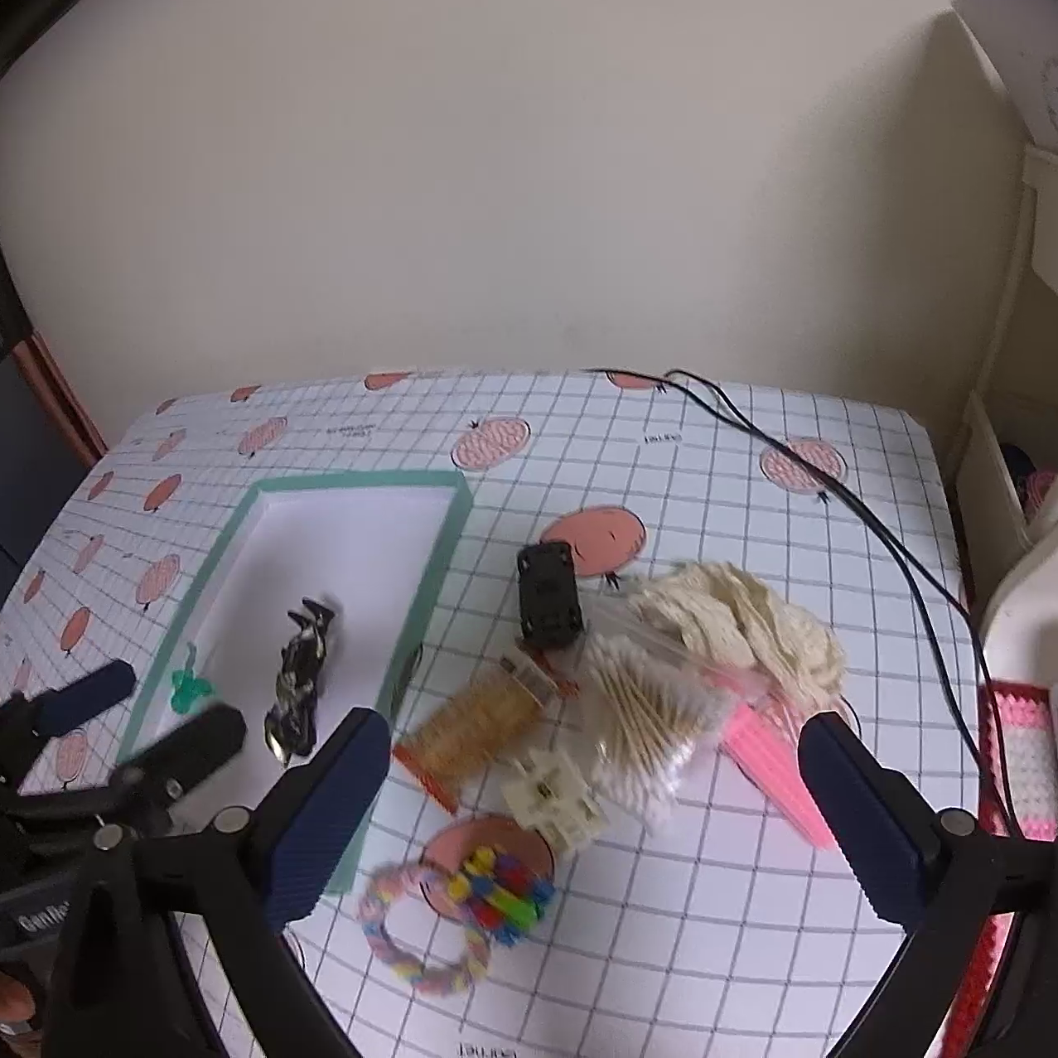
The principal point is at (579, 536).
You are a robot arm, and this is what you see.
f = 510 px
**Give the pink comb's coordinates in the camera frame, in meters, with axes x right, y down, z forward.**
(0.089, 0.102, 0.212)

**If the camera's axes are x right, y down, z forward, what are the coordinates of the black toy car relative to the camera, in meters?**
(-0.019, 0.028, 0.298)

